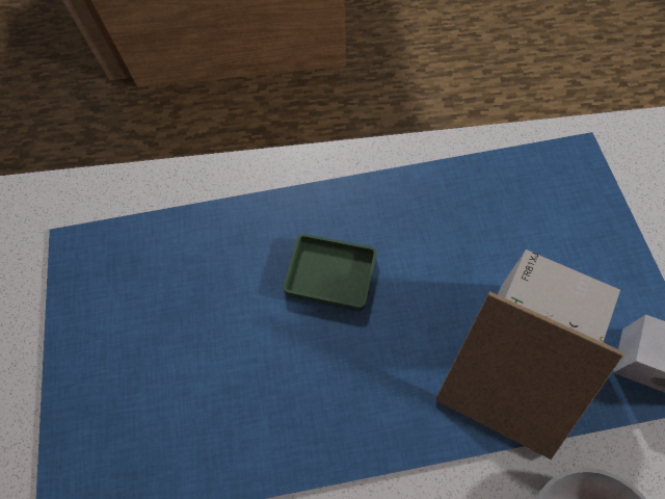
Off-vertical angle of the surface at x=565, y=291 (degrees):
90°
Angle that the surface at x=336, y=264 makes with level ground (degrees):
0°
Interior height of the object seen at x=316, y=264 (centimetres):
1cm
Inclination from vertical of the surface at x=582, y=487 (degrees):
50°
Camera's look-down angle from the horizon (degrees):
65°
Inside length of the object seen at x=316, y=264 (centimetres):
7cm
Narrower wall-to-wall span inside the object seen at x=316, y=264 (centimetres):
6cm
